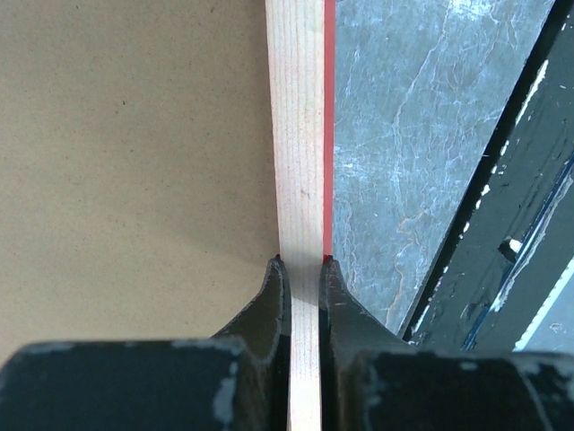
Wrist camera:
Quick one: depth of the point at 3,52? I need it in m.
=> 0.213m
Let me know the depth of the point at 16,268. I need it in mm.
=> 280mm
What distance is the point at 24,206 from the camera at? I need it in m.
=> 0.257m
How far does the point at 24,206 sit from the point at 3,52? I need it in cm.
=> 9.3cm
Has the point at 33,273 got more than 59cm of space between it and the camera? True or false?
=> False
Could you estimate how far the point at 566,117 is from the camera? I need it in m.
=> 0.263m
